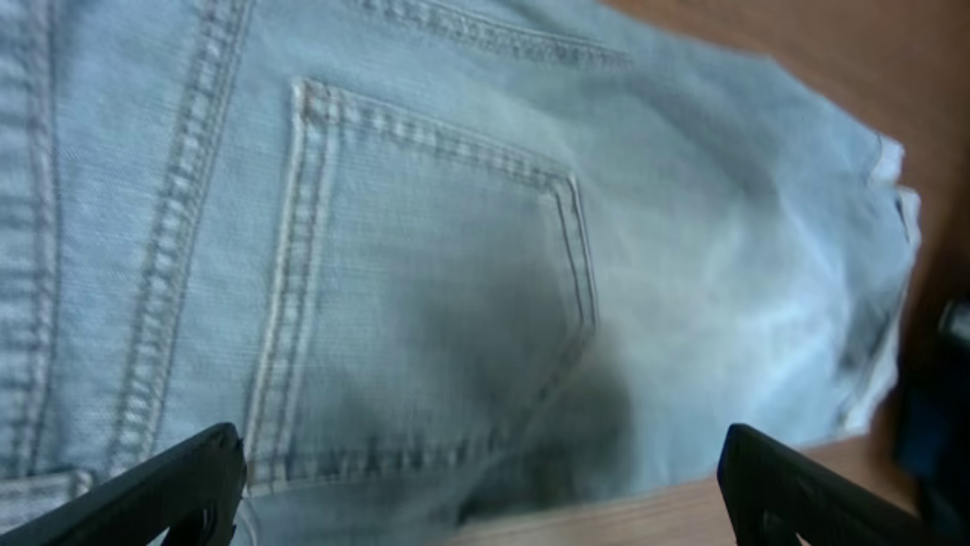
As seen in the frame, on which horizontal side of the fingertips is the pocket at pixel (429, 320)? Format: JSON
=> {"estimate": "left"}
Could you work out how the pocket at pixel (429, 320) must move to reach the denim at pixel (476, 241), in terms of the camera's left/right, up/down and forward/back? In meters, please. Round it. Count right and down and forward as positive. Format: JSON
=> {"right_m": 0.02, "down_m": -0.03, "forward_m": 0.00}
